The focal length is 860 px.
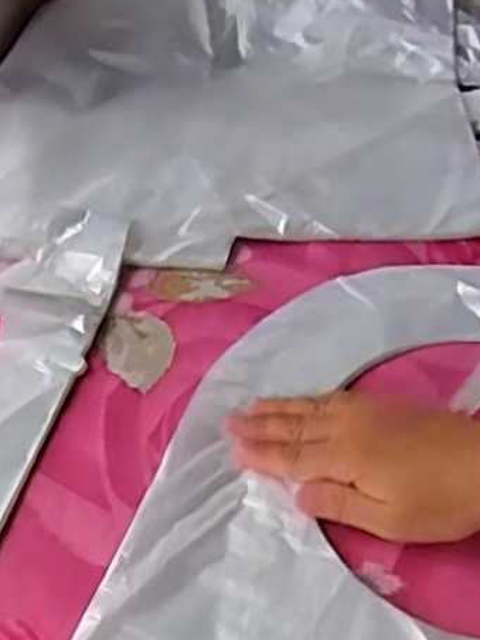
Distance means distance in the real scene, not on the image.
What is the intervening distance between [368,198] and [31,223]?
0.233 m

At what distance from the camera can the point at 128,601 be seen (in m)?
0.413

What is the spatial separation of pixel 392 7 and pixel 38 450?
446mm

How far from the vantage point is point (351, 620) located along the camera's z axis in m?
0.403

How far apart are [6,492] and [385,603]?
20.6 cm

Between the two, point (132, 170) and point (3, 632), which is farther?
point (132, 170)

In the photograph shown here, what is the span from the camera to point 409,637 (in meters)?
0.394

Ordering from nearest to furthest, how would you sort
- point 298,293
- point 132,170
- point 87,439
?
point 87,439, point 298,293, point 132,170

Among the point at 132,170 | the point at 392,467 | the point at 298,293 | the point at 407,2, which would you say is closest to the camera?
the point at 392,467

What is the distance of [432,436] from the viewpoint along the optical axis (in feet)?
1.384

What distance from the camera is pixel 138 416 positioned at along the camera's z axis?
50.1 centimetres

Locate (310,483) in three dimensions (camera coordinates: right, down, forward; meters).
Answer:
(0.037, 0.084, 0.440)

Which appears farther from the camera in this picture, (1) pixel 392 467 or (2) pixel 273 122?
(2) pixel 273 122

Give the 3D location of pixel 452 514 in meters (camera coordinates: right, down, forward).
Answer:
(0.100, 0.092, 0.400)

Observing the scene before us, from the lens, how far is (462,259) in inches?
22.22

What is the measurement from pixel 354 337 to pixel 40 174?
0.258 m

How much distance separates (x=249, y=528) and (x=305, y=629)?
0.198 ft

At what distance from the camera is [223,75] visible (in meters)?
0.706

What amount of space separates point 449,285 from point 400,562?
195 millimetres

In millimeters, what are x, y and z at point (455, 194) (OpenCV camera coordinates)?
(152, -88, 602)

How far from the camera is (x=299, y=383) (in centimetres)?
49.8

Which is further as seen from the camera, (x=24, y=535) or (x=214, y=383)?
(x=214, y=383)

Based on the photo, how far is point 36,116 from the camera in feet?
2.206
